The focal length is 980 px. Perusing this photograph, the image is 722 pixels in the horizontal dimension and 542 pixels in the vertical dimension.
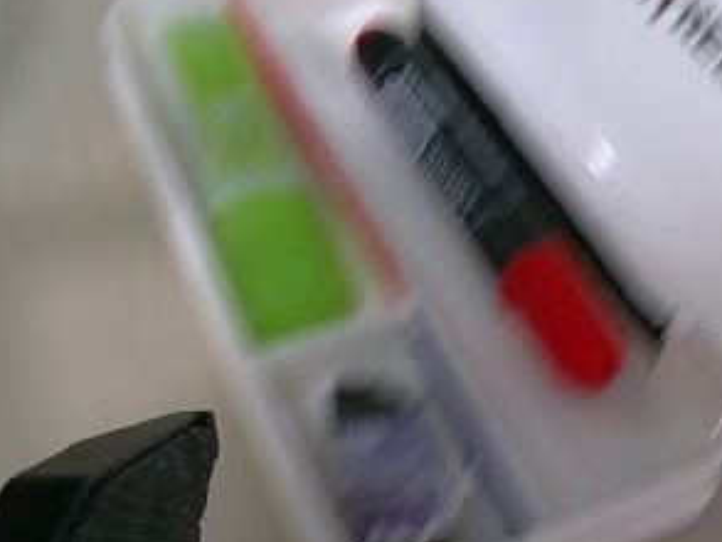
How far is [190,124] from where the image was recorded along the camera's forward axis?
0.260m

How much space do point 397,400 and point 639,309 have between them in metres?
0.062

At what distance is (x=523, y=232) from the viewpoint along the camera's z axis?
0.225 metres

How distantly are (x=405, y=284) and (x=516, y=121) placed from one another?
6.6 centimetres

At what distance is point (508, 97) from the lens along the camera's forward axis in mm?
271

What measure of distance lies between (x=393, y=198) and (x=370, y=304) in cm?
5.2

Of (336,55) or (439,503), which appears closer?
(439,503)

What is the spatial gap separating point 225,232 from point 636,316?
9.8cm

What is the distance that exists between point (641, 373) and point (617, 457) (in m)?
0.025

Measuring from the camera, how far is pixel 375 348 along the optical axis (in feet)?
0.705

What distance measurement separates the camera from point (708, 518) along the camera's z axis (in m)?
0.189

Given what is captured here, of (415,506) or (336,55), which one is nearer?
(415,506)

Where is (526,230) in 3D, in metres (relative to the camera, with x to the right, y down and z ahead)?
(0.038, -0.009, 0.224)

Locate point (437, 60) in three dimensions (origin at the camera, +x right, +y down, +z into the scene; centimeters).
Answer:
(2.1, -5.7, 26.9)

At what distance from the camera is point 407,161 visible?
271mm

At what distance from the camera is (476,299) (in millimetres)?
231

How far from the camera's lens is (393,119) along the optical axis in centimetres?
27.0

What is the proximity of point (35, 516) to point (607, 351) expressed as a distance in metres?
0.155

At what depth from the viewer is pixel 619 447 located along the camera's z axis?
197 mm

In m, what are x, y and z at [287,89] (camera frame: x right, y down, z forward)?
(-0.019, -0.048, 0.267)
